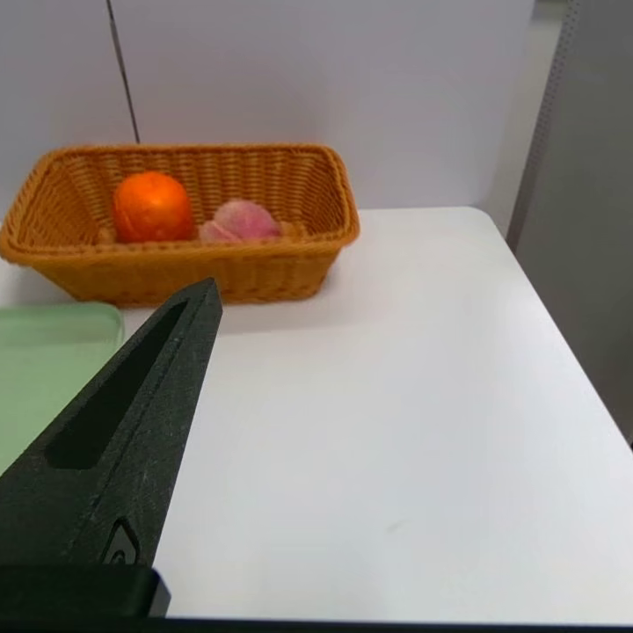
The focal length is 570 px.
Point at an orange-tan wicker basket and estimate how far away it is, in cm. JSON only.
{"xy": [172, 265], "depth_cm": 46.2}
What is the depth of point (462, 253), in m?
0.631
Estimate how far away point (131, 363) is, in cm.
9.1
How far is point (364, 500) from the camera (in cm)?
39.8
